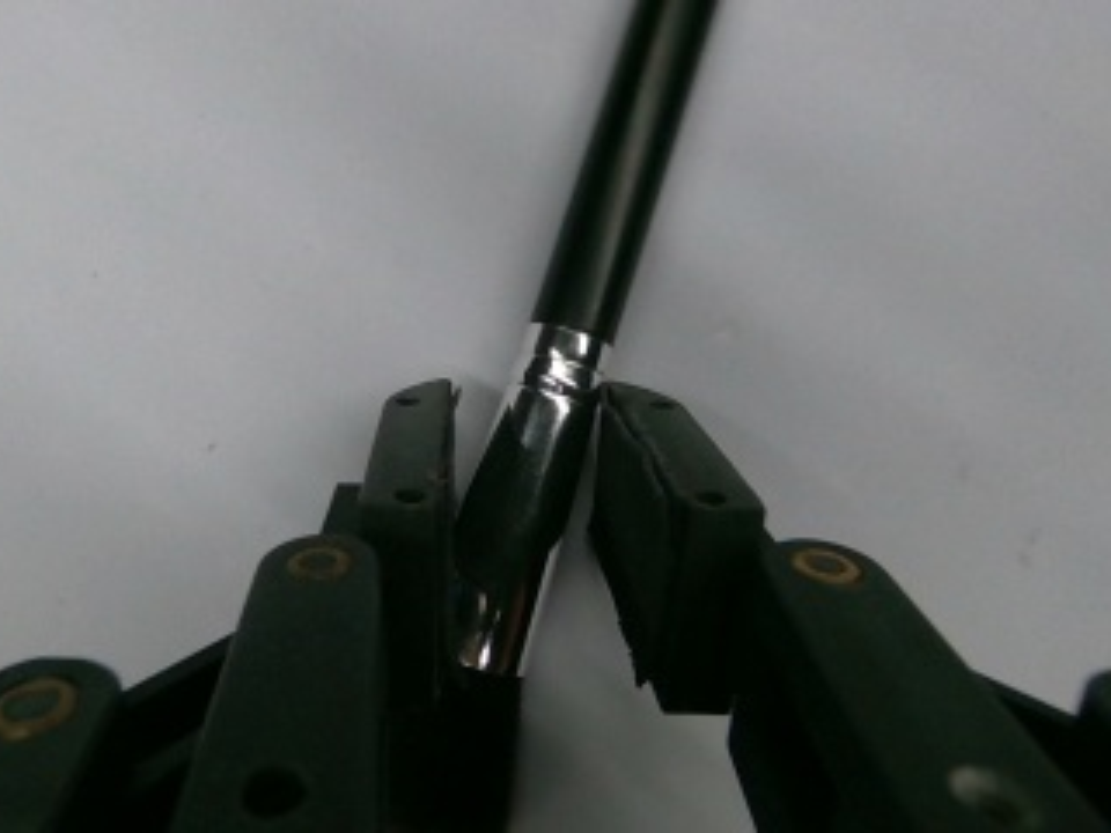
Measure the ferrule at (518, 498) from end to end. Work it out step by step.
Physical size ≈ 4.1 cm
Edge pixels: (469, 663), (569, 330)
Apparent size = sqrt((569 - 469)^2 + (663 - 330)^2) = 348 px
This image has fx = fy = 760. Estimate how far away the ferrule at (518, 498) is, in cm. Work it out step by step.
Depth = focal length * physical size / apparent size = 760 * 4.1 / 348 = 9.0 cm
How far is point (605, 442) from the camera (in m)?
0.09
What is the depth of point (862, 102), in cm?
11.1
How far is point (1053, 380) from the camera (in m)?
0.11
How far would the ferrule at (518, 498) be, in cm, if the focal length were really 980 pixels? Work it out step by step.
Depth = focal length * physical size / apparent size = 980 * 4.1 / 348 = 11.5 cm
